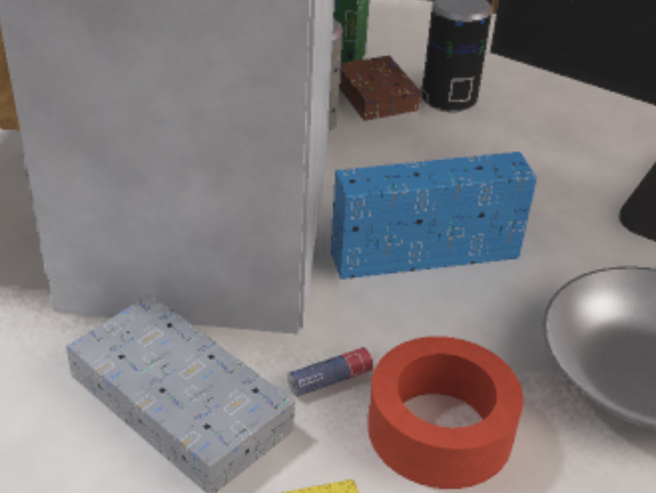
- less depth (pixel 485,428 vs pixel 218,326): pixel 485,428
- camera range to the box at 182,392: 77 centimetres
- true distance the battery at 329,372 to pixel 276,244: 11 centimetres
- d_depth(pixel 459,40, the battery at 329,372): 29 centimetres
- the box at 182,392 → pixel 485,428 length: 23 centimetres
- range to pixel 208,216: 80 centimetres
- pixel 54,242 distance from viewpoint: 83 centimetres
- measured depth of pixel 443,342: 81 centimetres
